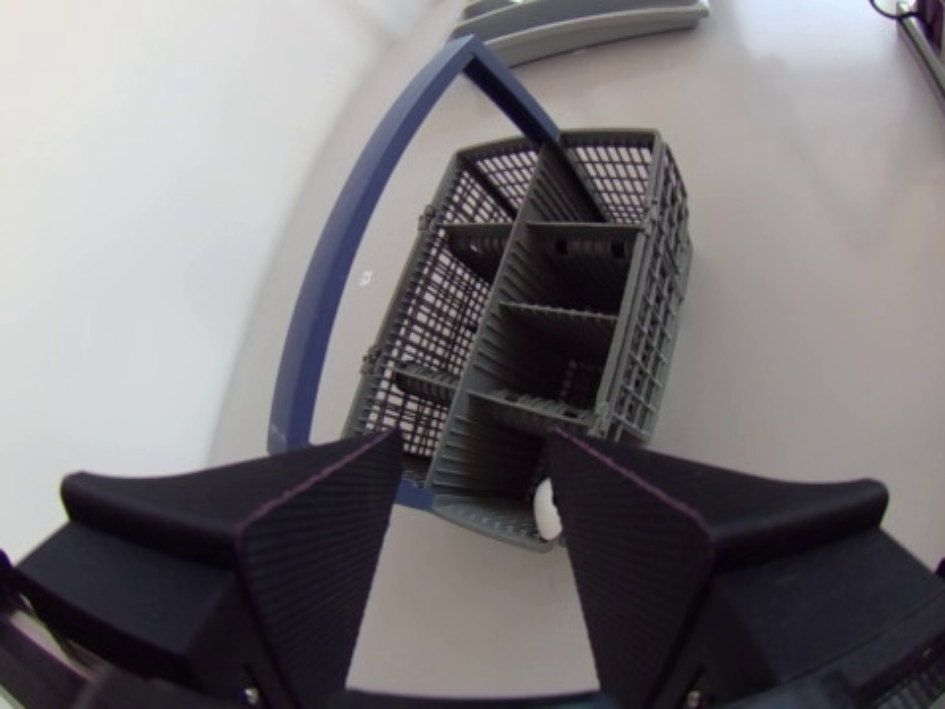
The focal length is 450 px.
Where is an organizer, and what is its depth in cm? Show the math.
Position in the image: (520, 351)
Opposite edges: (407, 269), (667, 371)
Size in the image = sqrt((667 - 407)^2 + (371 - 269)^2) = 279 px
True size ≈ 16.9 cm
Depth = focal length * true size / size in the image = 450 * 16.9 / 279 = 27.3 cm
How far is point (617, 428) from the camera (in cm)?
19.3
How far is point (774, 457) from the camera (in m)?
0.217
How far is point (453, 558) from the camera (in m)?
0.312
